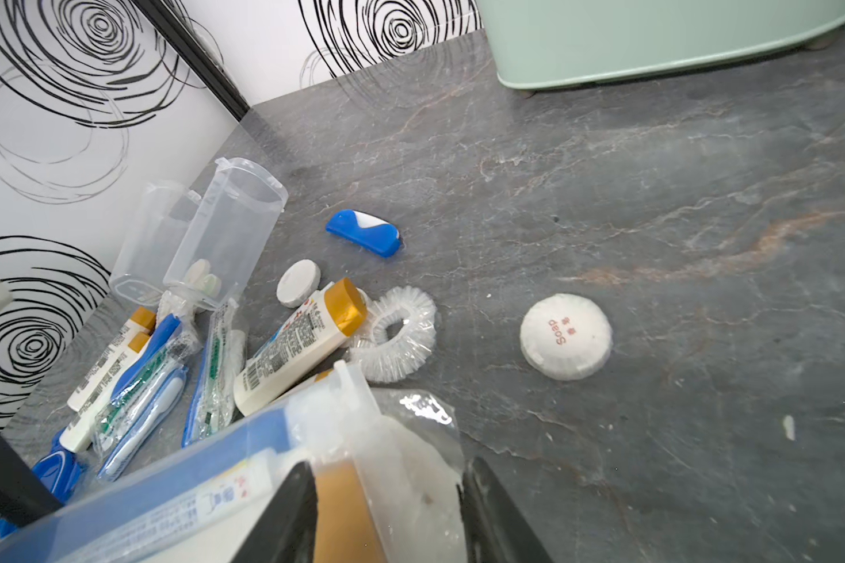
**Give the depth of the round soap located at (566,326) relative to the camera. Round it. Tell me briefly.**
Looks like 21 cm.

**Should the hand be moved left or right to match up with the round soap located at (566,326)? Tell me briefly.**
Right, I think.

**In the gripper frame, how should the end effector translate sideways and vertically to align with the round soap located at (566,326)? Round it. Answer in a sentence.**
Move 9 cm right and 4 cm down.

